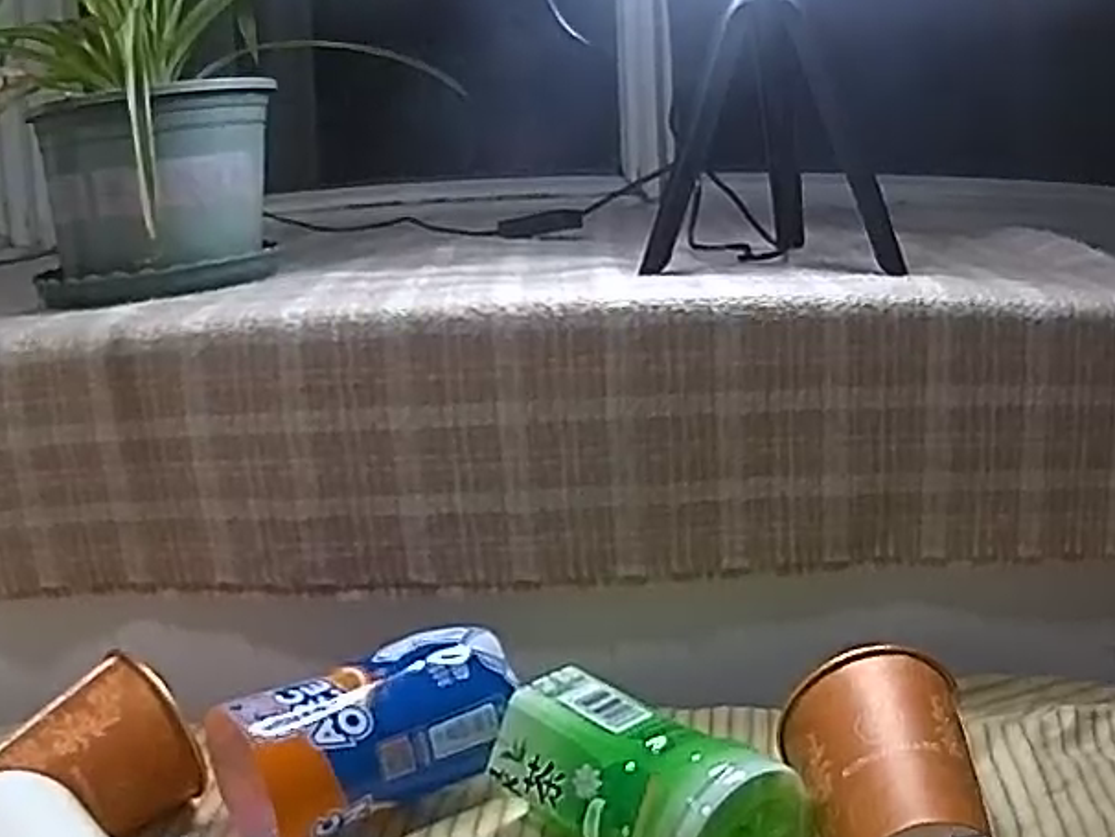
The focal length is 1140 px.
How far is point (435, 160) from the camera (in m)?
1.226
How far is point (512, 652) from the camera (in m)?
0.537
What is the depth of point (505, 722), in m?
0.433
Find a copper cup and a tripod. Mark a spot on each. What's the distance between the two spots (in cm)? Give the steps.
Copper cup: at (871, 725), depth ~ 37.8 cm
Tripod: at (768, 26), depth ~ 51.7 cm
Gap across the image ~ 32.3 cm
Depth gap = 51.7 - 37.8 = 13.9 cm
Straight-line distance = sqrt(gap across the image**2 + depth gap**2) = sqrt(32.3**2 + 13.9**2) = 35.2 cm
